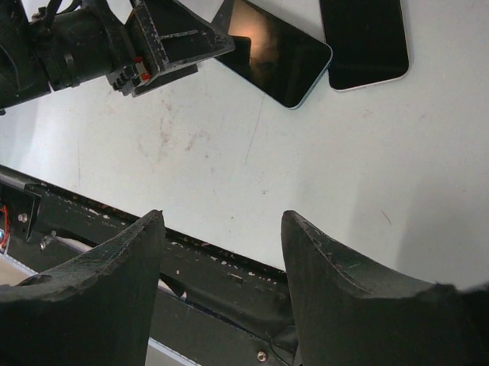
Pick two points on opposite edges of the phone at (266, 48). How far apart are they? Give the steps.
Real span: about 7.0 cm
Endpoints: (247, 80), (283, 21)
Apparent span = sqrt((283 - 247)^2 + (80 - 21)^2) = 69 px
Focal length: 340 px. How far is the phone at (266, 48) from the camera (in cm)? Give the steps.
Distance = focal length * real span / apparent span = 340 * 7.0 / 69 = 34.5 cm
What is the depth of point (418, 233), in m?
0.30
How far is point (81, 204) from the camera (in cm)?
47.3
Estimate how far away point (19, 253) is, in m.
0.52
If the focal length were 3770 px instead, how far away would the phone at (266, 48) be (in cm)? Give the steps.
Distance = focal length * real span / apparent span = 3770 * 7.0 / 69 = 382.5 cm
